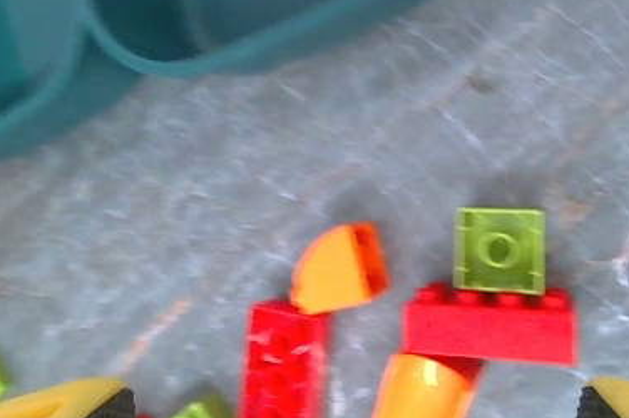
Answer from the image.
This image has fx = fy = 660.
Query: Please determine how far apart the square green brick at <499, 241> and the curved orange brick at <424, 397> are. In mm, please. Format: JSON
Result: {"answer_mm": 67}
